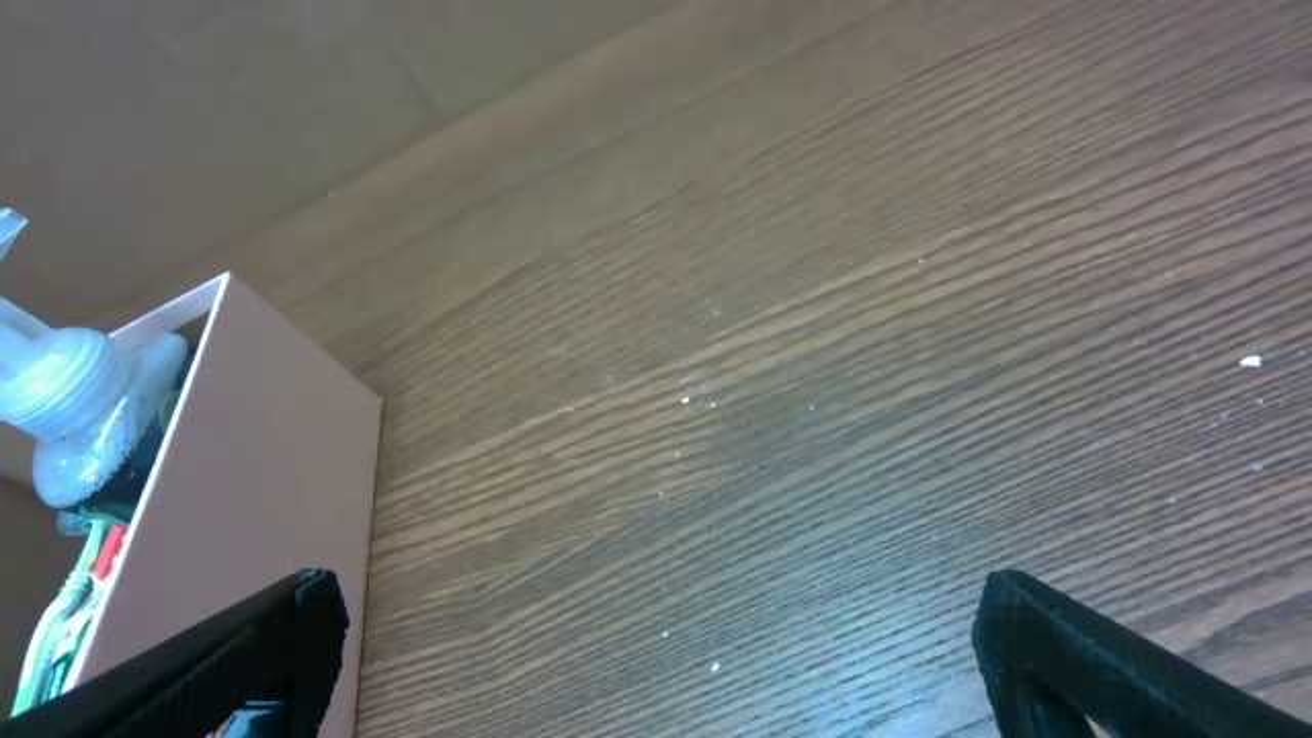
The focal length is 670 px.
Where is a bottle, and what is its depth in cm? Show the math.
Pixel: (89, 390)
Edge pixels: (56, 507), (94, 330)
Span in the image = sqrt((94 - 56)^2 + (507 - 330)^2) = 181 px
Actual span: about 6.7 cm
Distance from the camera = focal length * actual span / span in the image = 670 * 6.7 / 181 = 24.8 cm
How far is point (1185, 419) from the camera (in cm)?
20.3
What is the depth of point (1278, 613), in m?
0.168
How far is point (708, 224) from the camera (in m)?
0.352
